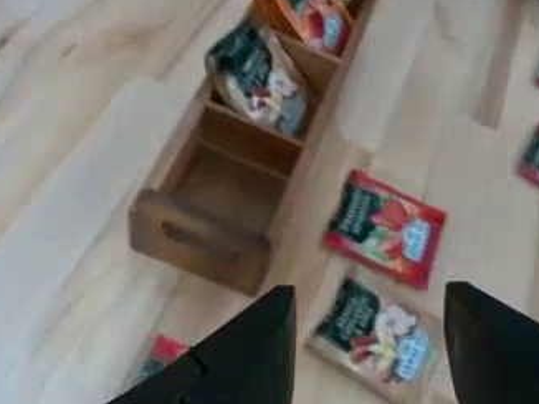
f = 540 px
Is the red sachet located at 386,227 more than 100 mm in width? Return a boolean.
=> False
